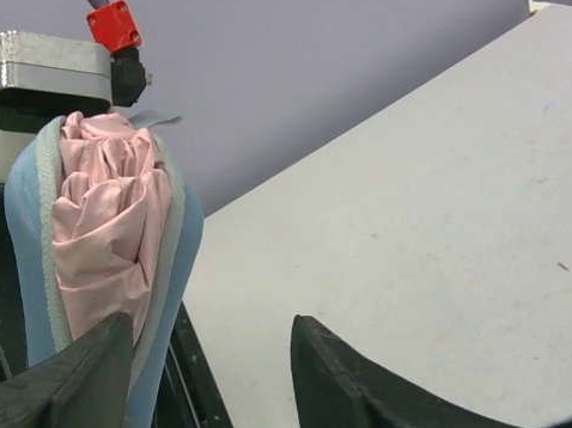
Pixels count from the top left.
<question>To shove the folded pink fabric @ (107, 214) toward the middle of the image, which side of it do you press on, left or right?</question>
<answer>Left.</answer>
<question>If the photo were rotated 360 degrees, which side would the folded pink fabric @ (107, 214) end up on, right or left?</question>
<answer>Left.</answer>
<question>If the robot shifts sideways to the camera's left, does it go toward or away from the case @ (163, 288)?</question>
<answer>Toward.</answer>
